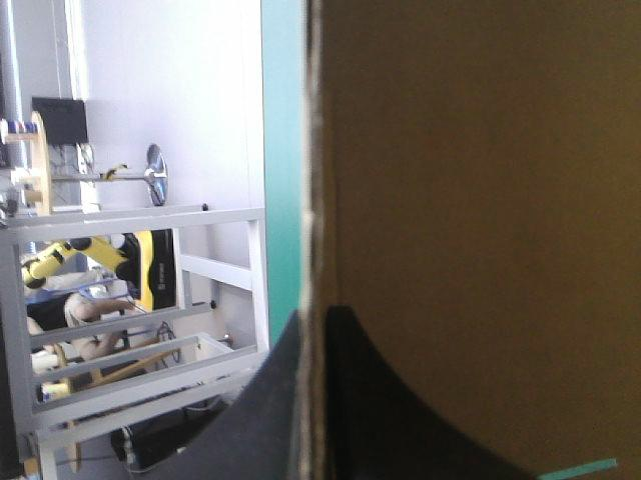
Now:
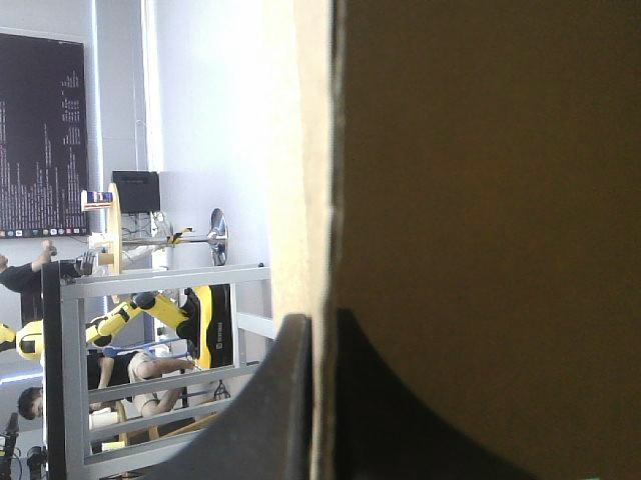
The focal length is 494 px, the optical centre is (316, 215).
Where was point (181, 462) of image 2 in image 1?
on the gripper
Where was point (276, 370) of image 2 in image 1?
on the gripper
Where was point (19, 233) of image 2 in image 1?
out of view
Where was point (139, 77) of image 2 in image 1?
out of view
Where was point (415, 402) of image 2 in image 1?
on the gripper
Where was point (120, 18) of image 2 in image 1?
out of view
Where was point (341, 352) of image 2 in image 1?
on the gripper
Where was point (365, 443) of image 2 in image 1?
on the gripper
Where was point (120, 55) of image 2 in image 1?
out of view
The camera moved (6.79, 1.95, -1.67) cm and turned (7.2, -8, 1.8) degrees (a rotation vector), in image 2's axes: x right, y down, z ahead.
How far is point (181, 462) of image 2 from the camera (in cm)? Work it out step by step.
Same point in image 1: it moves with the camera, so can't triangulate
Estimated depth ≈ 6.2 cm
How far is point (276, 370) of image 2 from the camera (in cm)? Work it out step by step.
Same point in image 1: it moves with the camera, so can't triangulate
Estimated depth ≈ 8.8 cm
